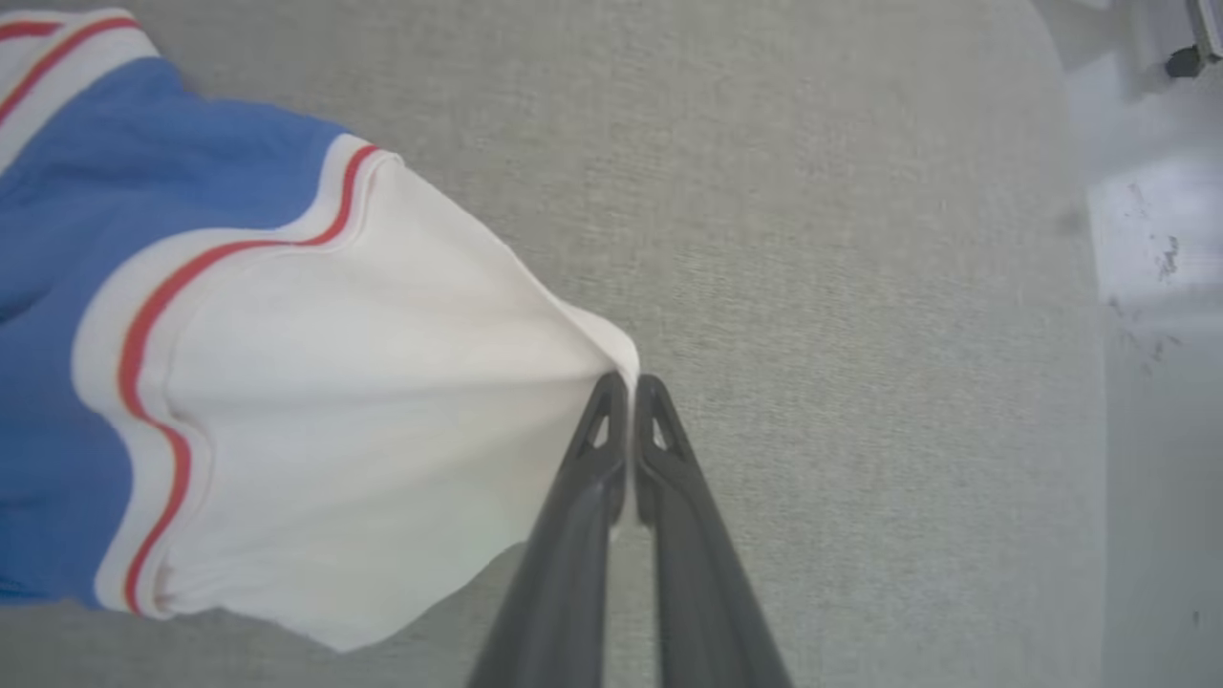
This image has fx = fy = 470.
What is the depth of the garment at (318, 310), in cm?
13.9
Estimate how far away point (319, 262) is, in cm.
13.4
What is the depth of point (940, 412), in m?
0.20
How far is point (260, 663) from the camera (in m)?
0.13
